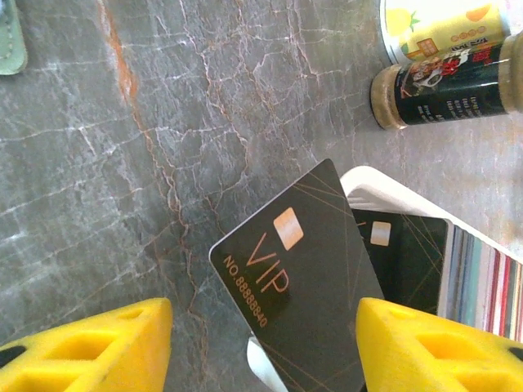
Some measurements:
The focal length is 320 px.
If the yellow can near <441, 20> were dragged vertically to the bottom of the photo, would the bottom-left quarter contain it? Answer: No
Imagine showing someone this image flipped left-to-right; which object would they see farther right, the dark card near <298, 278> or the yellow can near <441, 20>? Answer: The dark card
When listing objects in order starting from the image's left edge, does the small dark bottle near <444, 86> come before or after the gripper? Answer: After
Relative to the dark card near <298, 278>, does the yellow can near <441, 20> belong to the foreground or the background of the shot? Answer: The background
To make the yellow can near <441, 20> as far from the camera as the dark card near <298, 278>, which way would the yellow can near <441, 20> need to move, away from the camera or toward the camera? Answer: Toward the camera
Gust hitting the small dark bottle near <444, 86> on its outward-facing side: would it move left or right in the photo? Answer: Left
